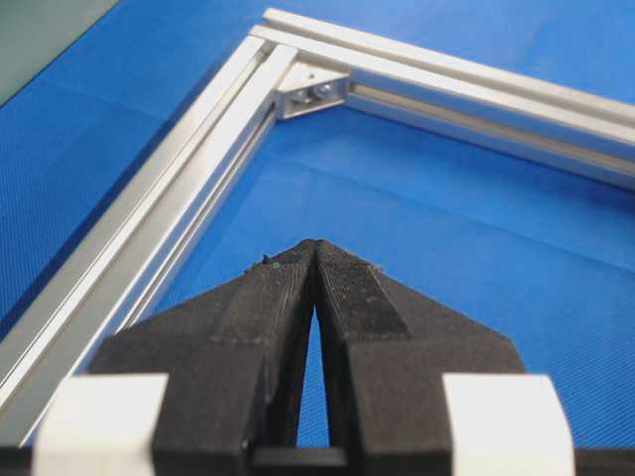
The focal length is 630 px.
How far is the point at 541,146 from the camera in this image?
0.339m

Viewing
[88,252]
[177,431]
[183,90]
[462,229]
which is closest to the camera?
[177,431]

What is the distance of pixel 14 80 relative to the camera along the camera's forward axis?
0.369 m

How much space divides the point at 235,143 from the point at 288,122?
53 mm

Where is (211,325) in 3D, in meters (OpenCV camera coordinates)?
(-0.013, 0.012, 0.086)

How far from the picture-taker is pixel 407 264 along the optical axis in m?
0.290

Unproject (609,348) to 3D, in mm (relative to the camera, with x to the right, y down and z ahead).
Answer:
(128, 48, 265)

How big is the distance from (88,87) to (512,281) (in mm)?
258

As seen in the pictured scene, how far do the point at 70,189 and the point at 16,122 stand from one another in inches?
2.59

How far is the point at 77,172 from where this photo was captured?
0.322 m

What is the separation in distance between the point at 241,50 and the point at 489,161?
153 mm

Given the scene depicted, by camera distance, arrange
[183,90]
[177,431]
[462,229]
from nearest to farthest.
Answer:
1. [177,431]
2. [462,229]
3. [183,90]

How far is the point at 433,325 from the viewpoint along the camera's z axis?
3.37 inches

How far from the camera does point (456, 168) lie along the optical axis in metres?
0.336

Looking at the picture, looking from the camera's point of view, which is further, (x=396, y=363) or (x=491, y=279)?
(x=491, y=279)

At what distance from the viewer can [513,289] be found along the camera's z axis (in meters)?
0.284

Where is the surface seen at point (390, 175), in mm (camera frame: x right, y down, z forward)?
(44, -31, 331)

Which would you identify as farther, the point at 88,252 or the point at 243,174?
the point at 243,174

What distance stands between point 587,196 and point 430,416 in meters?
0.296

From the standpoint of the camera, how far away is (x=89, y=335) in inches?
9.28

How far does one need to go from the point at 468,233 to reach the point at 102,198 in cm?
18.0

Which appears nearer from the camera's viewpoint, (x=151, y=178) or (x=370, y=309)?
(x=370, y=309)

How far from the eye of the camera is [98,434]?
0.064 meters
